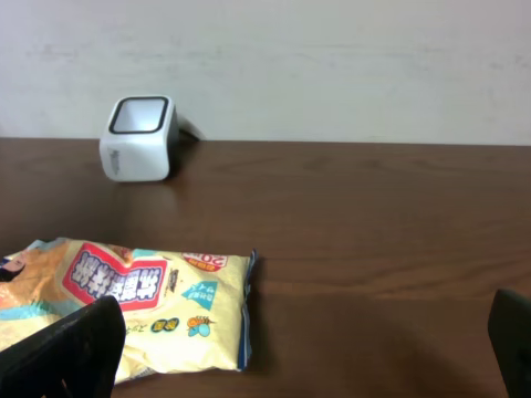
the packet seen at <178, 291> less than 29cm from the end effector fingertips
(Y/N) Y
